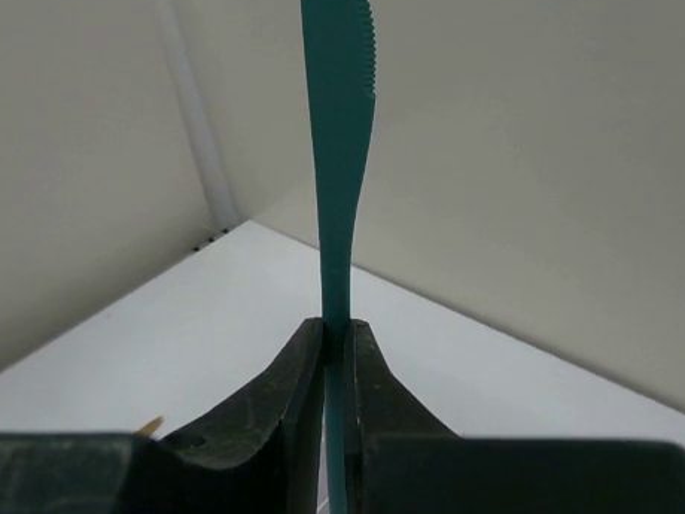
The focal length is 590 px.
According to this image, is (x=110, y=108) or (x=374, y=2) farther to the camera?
(x=110, y=108)

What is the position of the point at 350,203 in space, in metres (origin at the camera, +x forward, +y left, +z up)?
(0.130, -0.002, 0.012)

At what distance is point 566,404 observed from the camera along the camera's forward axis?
0.588 m

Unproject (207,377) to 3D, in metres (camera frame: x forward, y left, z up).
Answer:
(0.675, 0.154, -0.139)

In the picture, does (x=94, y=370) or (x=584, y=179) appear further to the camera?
(x=94, y=370)

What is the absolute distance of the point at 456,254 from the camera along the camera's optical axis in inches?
26.04

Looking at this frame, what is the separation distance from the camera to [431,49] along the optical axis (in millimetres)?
538

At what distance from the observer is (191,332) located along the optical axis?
2.426ft

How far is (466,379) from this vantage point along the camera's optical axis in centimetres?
63.0

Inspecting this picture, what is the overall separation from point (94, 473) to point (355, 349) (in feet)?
0.286

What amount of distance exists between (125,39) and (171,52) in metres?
0.068

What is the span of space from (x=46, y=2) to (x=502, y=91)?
53.0cm

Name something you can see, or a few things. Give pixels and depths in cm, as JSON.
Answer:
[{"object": "teal knife", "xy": [338, 130], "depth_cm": 12.3}]

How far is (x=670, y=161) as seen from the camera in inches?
17.39

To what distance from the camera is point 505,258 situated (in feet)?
2.014

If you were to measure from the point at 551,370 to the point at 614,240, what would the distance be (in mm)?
179

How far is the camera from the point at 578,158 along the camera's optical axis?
19.45 inches

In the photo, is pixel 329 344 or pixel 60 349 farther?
pixel 60 349
